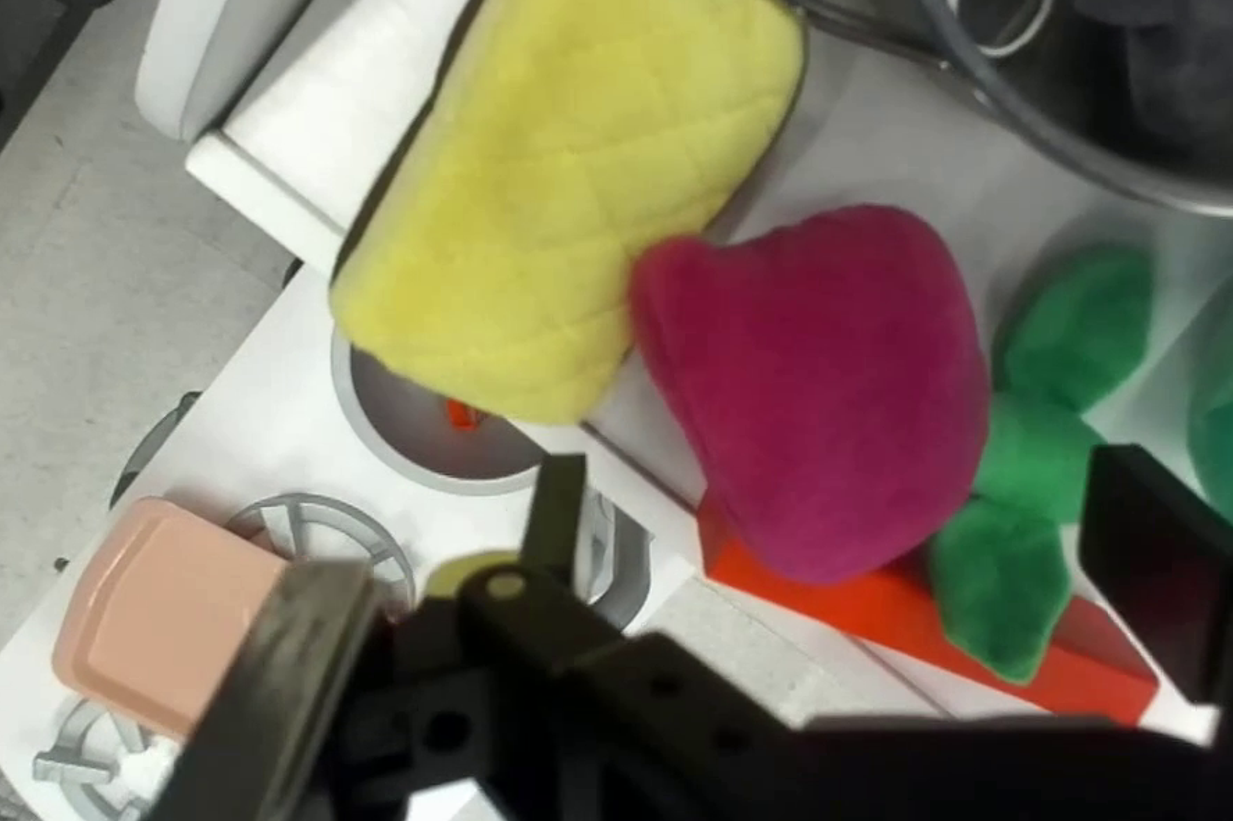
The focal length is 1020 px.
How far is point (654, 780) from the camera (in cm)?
8.6
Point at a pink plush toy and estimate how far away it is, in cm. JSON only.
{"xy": [808, 331], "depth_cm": 14.7}
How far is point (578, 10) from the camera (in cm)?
13.8
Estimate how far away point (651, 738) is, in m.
0.086
